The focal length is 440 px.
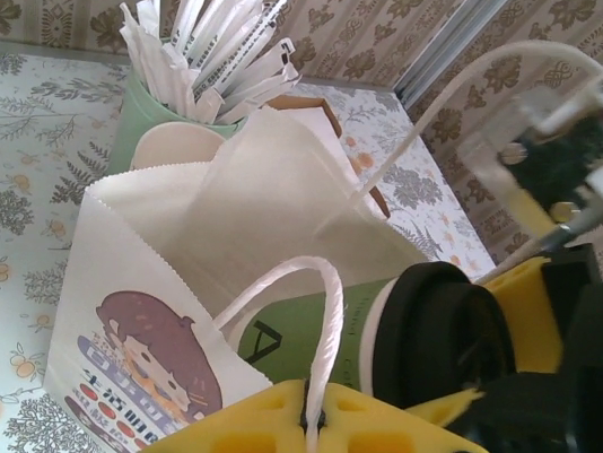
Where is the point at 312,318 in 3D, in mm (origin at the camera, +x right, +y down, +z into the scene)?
(5, 39, 188)

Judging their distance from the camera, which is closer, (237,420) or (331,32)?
(237,420)

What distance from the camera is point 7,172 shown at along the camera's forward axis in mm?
425

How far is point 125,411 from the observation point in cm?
24.8

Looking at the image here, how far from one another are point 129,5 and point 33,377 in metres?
0.443

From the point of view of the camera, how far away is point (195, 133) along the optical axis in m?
0.359

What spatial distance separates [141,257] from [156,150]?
22.2cm

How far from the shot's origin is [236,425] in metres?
0.072

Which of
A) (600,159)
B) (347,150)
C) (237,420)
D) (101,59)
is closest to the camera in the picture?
(237,420)

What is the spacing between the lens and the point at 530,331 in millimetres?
182

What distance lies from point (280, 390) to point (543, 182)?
0.264 feet

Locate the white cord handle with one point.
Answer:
[332, 312]

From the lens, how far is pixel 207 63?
0.404 meters

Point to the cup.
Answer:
[309,339]

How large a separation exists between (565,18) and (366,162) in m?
0.372

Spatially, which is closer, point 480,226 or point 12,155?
point 12,155

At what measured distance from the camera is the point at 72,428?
341mm

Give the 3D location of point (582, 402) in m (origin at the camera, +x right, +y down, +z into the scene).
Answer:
(0.061, 0.038, 0.093)

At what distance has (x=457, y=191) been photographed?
2.829ft
